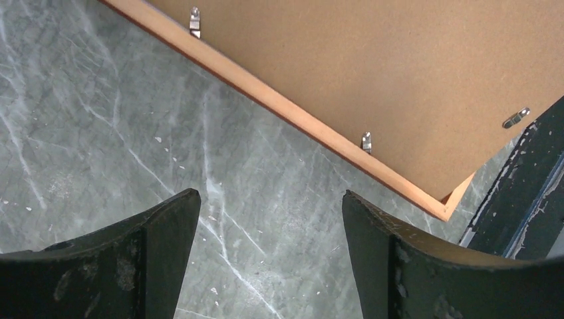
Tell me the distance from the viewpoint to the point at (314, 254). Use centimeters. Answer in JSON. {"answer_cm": 28.0}
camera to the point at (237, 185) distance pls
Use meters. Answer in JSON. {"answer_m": 0.257}
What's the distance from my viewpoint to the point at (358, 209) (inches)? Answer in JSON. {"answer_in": 4.6}
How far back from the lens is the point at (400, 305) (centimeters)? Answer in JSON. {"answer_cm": 7.6}
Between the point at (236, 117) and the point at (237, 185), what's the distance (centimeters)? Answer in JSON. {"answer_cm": 6.0}
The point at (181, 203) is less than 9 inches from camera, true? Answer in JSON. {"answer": true}
